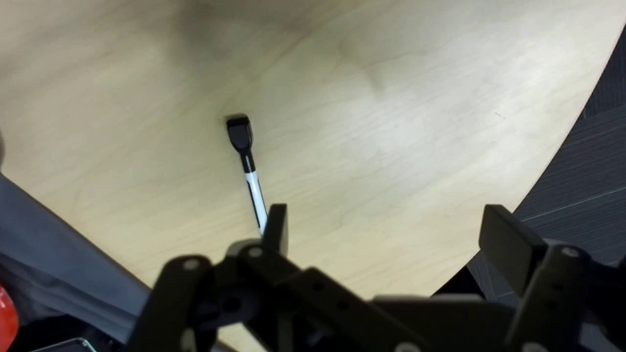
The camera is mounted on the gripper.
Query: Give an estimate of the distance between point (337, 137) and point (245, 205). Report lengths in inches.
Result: 4.2 in
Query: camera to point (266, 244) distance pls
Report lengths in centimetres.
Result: The depth is 12.2 cm.
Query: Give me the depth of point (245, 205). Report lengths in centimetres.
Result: The depth is 33.1 cm.
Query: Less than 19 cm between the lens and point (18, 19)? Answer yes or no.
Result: no
